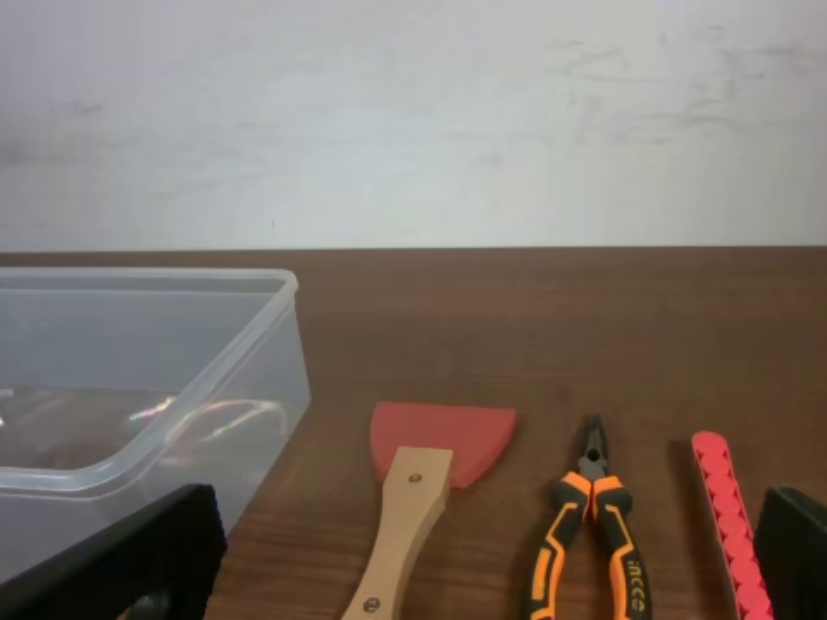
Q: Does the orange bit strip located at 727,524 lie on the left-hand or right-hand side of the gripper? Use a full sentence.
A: To reach the orange bit strip located at 727,524, the hand has to go right.
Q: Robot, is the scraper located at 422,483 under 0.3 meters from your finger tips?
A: yes
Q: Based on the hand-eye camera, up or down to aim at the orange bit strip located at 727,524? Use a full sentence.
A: Seen from the hand camera, aiming at the orange bit strip located at 727,524 calls for a shift down.
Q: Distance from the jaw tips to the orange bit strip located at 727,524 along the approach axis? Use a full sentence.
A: The forward offset of the orange bit strip located at 727,524 from the gripper's fingertips along the gripper's pointing direction is 0.128 meters.
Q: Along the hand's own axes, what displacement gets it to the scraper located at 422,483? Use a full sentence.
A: The gripper should go 0.034 meters left, 0.147 meters down and 0.170 meters forward.
